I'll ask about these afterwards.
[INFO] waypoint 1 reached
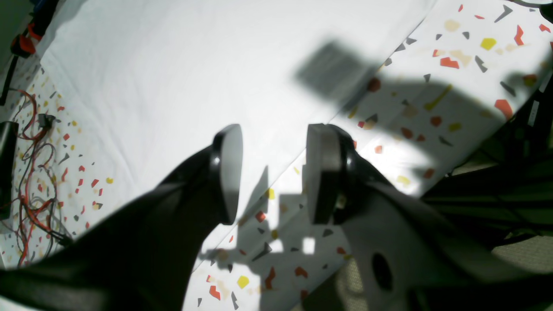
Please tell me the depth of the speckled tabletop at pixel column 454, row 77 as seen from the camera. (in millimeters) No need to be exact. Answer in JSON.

{"estimate_mm": 193}

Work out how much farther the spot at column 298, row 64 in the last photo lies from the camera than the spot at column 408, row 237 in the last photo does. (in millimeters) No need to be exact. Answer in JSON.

{"estimate_mm": 185}

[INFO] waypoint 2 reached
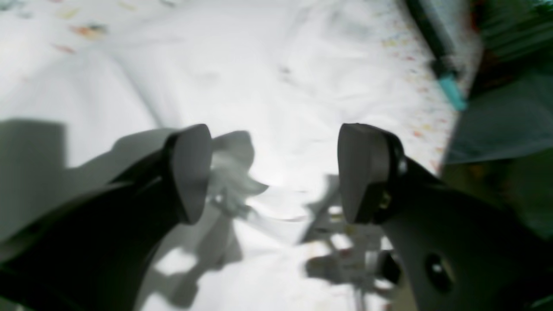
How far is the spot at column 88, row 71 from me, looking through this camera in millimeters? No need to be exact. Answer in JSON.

{"estimate_mm": 148}

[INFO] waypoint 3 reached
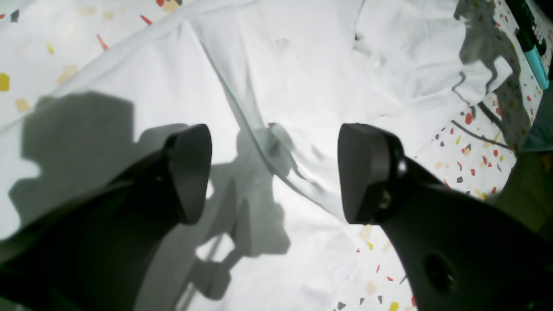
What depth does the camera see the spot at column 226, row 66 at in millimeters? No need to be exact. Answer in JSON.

{"estimate_mm": 165}

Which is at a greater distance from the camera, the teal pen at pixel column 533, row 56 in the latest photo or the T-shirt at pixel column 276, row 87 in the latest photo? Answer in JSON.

{"estimate": "teal pen"}

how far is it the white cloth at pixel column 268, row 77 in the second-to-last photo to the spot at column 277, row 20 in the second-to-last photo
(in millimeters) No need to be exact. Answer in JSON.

{"estimate_mm": 67}

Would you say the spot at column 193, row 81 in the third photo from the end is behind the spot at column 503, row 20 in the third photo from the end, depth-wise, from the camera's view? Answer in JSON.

{"estimate": true}

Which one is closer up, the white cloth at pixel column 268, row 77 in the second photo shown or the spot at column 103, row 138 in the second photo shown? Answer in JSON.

{"estimate": "spot at column 103, row 138 in the second photo shown"}

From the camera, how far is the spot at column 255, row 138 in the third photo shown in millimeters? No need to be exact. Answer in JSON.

{"estimate_mm": 170}

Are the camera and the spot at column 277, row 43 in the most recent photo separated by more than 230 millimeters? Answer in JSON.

{"estimate": false}

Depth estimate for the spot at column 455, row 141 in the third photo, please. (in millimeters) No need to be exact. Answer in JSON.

{"estimate_mm": 241}

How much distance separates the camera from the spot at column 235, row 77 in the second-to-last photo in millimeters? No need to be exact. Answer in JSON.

{"estimate_mm": 198}

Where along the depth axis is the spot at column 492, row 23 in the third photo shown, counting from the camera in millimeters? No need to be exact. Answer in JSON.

{"estimate_mm": 297}

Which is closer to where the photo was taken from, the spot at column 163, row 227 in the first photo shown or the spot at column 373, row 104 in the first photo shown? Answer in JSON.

{"estimate": "spot at column 163, row 227 in the first photo shown"}

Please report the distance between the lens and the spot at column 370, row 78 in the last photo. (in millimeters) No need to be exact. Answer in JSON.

{"estimate_mm": 209}

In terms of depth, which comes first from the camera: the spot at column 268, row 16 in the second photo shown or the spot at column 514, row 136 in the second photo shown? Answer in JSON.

{"estimate": "spot at column 268, row 16 in the second photo shown"}

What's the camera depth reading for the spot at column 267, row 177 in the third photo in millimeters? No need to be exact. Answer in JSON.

{"estimate_mm": 172}

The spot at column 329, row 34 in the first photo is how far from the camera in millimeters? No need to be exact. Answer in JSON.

{"estimate_mm": 237}

